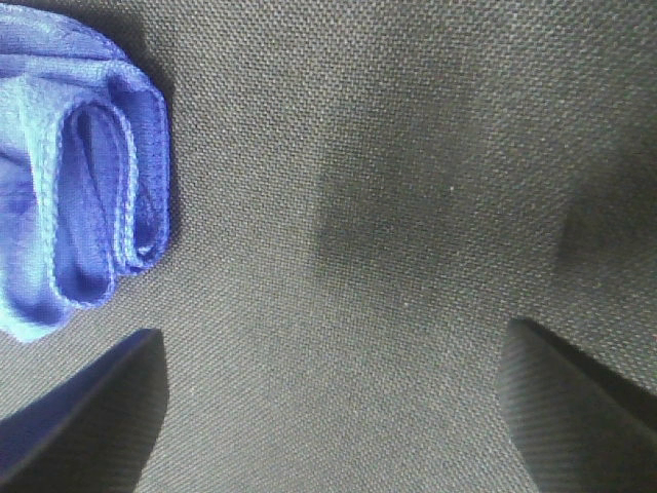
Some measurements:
Which of the spot at pixel [208, 254] or the spot at pixel [553, 297] is the shorter distance from the camera?
Answer:
spot at pixel [553, 297]
is the spot at pixel [3, 355] behind the spot at pixel [222, 138] depth-wise
(yes/no)
Answer:
yes
Is it more than 30 cm from the camera to the spot at pixel [598, 337]? (yes/no)
Answer:
no
Say the depth of the spot at pixel [79, 227]. Answer in centimeters.
Answer:
15.9
